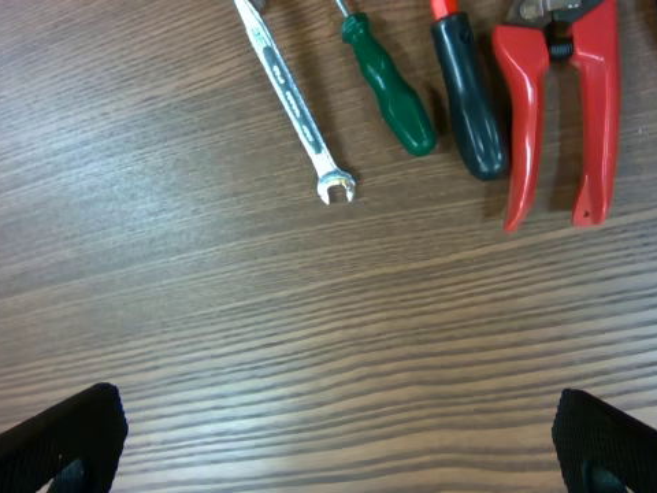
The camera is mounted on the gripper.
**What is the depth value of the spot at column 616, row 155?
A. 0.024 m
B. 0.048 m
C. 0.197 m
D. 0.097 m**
C. 0.197 m

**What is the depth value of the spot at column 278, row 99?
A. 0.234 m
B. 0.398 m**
A. 0.234 m

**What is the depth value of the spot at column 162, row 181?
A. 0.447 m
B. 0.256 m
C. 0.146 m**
B. 0.256 m

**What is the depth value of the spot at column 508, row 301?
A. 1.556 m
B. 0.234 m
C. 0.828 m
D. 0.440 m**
B. 0.234 m

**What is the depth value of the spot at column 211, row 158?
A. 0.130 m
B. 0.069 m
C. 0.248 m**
C. 0.248 m

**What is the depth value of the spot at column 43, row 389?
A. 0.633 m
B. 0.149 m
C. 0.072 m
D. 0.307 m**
D. 0.307 m

